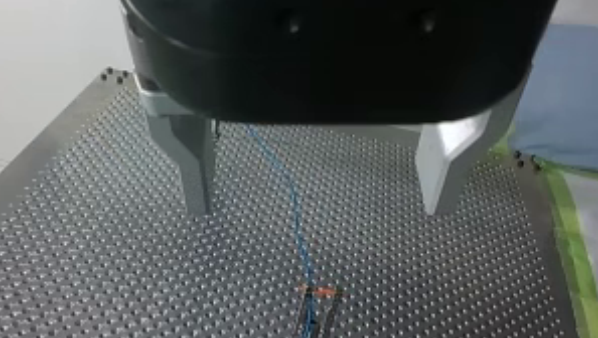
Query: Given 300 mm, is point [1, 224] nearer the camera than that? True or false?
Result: false
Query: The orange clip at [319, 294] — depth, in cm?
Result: about 74.6 cm
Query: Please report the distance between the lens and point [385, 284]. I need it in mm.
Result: about 783 mm
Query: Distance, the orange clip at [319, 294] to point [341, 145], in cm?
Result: about 36.5 cm
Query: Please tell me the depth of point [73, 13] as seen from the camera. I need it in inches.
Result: about 62.8 in
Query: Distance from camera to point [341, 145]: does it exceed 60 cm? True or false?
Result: true
